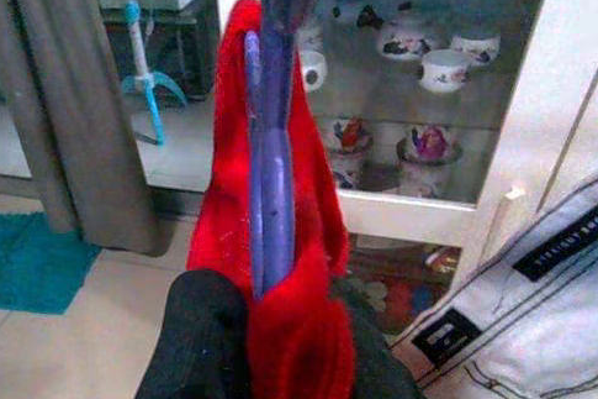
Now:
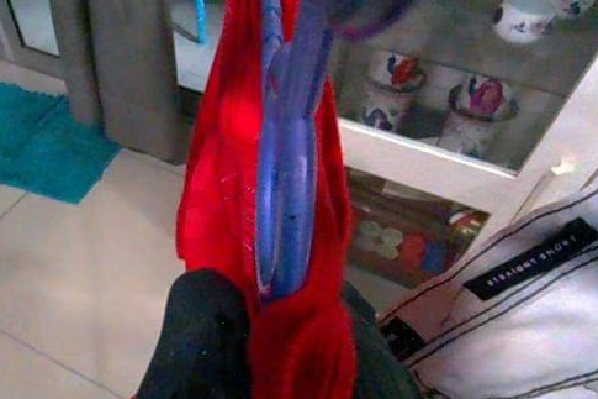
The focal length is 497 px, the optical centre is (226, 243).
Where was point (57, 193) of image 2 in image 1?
[41, 307]
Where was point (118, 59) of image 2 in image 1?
[86, 170]
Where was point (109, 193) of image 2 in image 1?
[93, 297]
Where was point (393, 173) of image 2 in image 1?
[363, 227]
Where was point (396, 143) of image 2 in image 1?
[359, 199]
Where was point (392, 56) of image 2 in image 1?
[337, 122]
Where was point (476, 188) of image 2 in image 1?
[442, 226]
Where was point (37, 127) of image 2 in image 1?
[14, 247]
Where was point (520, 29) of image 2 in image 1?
[443, 80]
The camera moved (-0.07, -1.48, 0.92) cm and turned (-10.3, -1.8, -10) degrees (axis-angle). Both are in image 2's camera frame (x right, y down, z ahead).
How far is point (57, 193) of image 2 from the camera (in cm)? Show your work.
In image 1: (41, 307)
Lens distortion: small
Without the rotation = (41, 307) rotated by (10.3, 1.8, 10) degrees = (58, 186)
Shift in y = 186 - 193 = -7 px, too small to triangulate
Estimated depth: about 108.4 cm
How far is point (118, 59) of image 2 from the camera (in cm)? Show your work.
In image 1: (86, 170)
Lens distortion: small
Without the rotation = (86, 170) rotated by (10.3, 1.8, 10) degrees = (120, 53)
Shift in y = 53 - 59 = -6 px, too small to triangulate
Estimated depth: about 92.6 cm
